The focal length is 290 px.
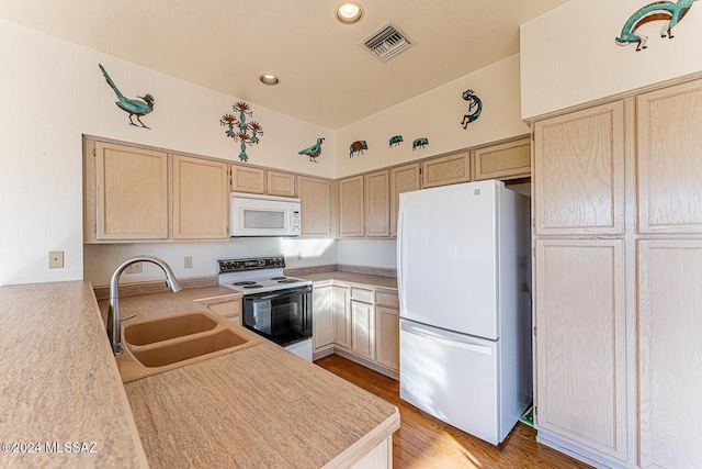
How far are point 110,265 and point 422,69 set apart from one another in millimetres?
2963

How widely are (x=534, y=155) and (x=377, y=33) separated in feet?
4.23

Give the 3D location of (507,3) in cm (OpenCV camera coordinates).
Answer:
(91, -134, 168)

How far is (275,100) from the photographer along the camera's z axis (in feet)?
9.34

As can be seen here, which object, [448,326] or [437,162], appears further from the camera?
[437,162]

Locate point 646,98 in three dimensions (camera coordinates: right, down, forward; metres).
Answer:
(1.52, -0.70, 1.49)

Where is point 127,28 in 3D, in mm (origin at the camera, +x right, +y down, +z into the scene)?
(-1418, -1310, 1835)

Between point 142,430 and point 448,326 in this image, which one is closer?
point 142,430

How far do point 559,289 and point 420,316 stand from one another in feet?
2.93

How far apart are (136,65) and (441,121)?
8.26 feet

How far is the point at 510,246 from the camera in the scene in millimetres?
1967

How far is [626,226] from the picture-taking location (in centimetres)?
154

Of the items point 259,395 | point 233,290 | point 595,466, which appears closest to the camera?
point 259,395

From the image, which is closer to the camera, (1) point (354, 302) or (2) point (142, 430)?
(2) point (142, 430)

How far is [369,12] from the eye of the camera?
172cm

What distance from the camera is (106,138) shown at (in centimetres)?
210

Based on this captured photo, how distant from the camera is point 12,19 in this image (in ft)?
5.73

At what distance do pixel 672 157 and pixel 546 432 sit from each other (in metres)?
1.69

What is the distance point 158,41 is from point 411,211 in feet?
6.96

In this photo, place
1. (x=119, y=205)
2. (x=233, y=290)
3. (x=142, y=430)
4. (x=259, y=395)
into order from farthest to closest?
(x=233, y=290)
(x=119, y=205)
(x=259, y=395)
(x=142, y=430)

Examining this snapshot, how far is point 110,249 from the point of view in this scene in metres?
2.31

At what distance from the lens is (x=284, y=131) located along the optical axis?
3172 millimetres

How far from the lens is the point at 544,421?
71.3 inches
